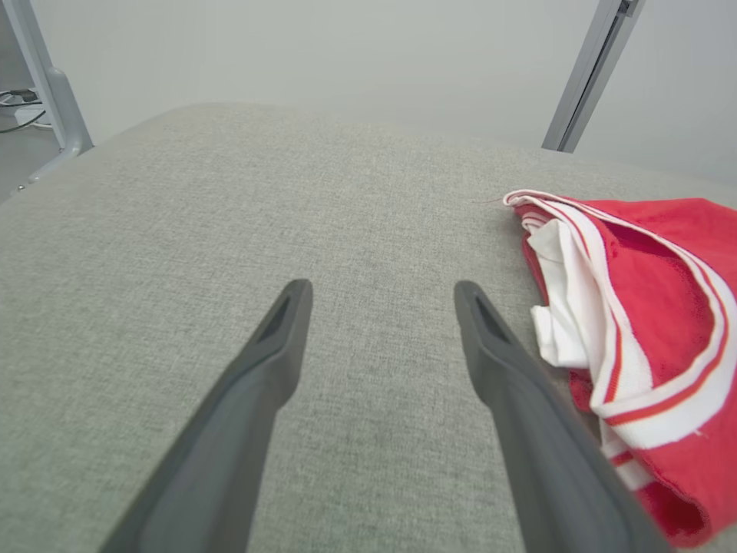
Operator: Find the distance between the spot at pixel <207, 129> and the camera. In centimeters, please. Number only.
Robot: 35.3
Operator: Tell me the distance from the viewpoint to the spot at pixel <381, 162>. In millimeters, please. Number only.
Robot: 310
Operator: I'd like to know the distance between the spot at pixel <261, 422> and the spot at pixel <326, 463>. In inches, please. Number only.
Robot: 3.1
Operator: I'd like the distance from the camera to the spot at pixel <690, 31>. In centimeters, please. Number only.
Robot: 50.4
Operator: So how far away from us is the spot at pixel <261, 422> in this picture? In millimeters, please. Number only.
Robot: 73
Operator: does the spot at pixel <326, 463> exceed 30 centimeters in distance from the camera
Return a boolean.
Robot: false
